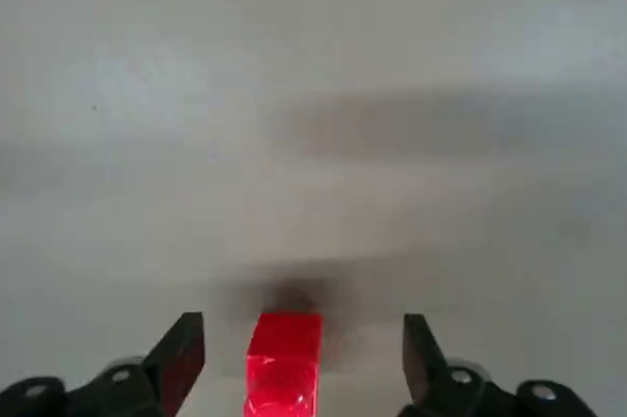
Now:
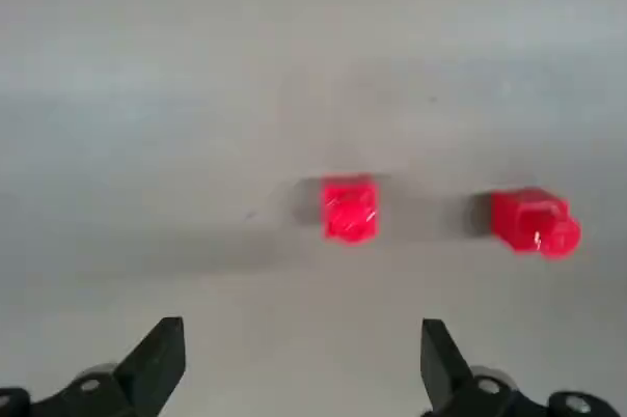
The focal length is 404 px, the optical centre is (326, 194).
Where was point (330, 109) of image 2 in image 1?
out of view
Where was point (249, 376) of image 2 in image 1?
out of view
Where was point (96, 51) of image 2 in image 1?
out of view
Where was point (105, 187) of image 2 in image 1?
out of view
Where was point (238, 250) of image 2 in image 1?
out of view
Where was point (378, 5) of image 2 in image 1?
out of view
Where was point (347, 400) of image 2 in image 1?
out of view
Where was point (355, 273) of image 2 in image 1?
out of view
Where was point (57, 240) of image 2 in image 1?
out of view
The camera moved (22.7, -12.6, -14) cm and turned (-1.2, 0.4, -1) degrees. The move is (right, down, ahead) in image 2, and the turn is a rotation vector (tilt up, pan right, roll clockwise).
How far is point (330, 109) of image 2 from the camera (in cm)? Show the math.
Same point in image 1: out of view, so can't triangulate
Depth by eye: about 27.1 cm
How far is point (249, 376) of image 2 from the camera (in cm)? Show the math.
Same point in image 1: out of view, so can't triangulate
Depth by eye: about 32.2 cm
